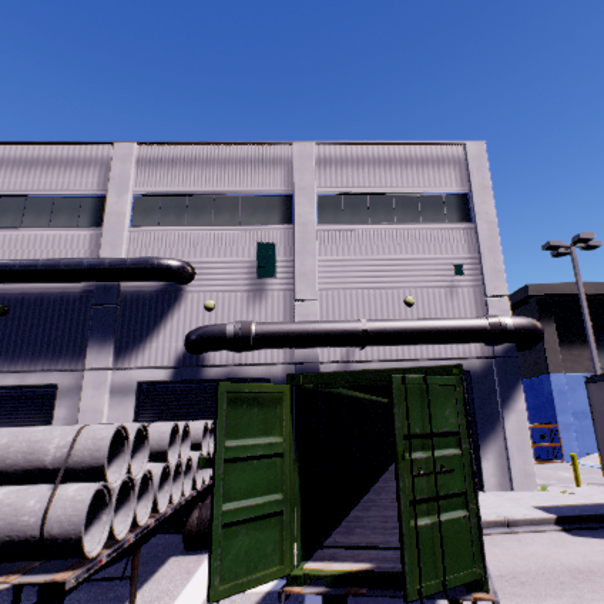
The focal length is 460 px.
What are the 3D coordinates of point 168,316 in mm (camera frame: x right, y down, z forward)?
(-5280, 511, 18917)

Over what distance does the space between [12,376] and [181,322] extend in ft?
21.3

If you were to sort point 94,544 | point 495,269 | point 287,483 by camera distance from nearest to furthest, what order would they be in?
point 287,483
point 94,544
point 495,269

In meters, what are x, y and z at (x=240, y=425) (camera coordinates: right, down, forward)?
(-0.62, 1.25, 4.87)

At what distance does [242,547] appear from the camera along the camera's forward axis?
4.65 meters

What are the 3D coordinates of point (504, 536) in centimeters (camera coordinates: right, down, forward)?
(537, 610, 1206)

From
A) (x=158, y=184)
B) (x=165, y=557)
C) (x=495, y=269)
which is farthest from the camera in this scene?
(x=158, y=184)

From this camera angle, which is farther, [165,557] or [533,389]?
[533,389]

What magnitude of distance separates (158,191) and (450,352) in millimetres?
14260

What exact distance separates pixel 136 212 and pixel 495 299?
15795 millimetres

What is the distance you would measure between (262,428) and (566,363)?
1143 inches

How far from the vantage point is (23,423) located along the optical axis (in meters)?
18.4

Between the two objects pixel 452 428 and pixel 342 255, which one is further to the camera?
pixel 342 255

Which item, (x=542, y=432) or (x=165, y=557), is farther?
(x=542, y=432)

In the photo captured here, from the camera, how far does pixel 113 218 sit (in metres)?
19.8

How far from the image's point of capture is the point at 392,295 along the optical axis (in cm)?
1891

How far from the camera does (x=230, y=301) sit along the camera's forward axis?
62.4 feet

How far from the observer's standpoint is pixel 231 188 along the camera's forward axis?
20219mm

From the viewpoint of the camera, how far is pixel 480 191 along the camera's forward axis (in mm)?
19722

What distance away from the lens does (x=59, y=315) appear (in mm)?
19045

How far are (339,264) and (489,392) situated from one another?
794 cm

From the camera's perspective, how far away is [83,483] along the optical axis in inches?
257

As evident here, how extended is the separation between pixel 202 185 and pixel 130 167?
3257mm
